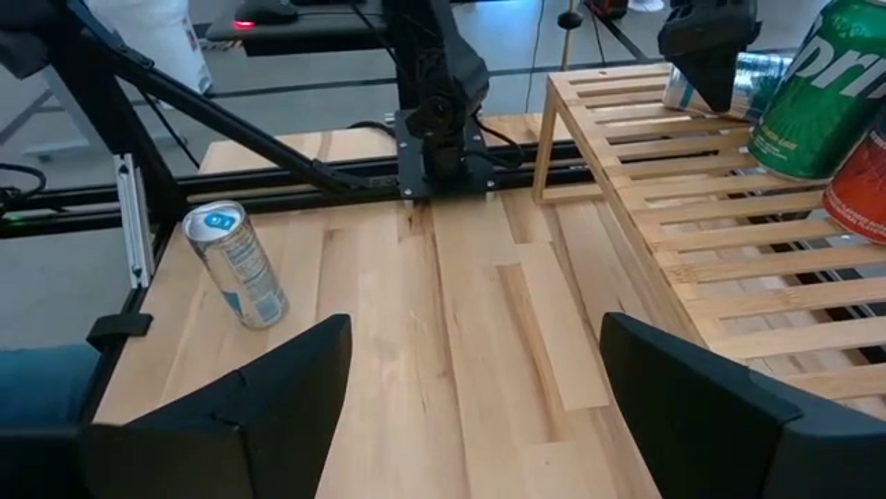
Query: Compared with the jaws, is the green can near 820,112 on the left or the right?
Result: right
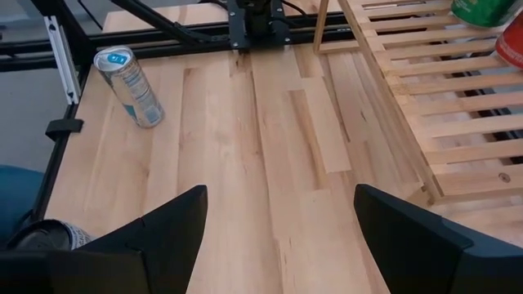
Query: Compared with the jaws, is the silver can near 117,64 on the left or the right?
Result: left
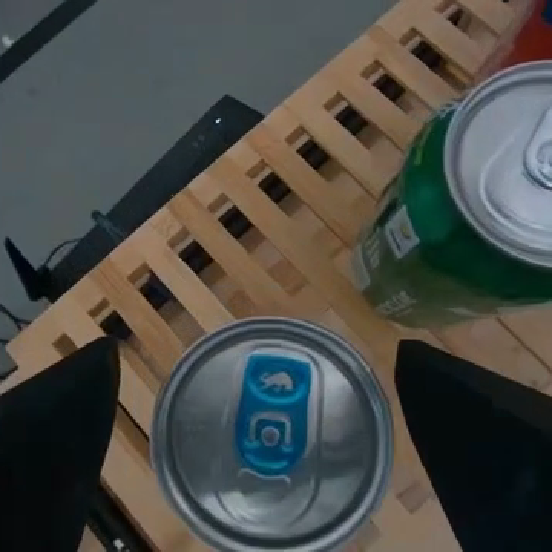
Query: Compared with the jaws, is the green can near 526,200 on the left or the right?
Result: right
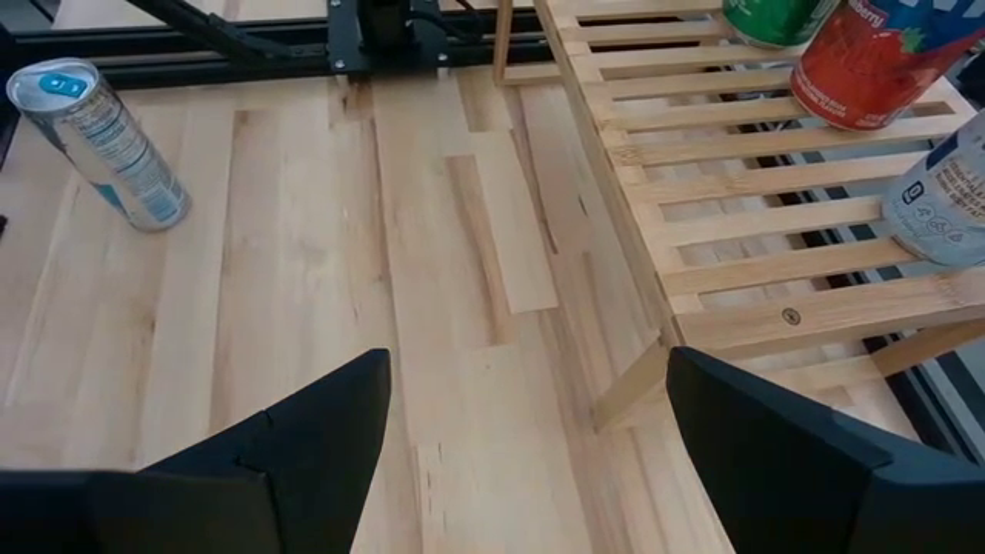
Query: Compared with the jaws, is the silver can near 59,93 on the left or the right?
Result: left
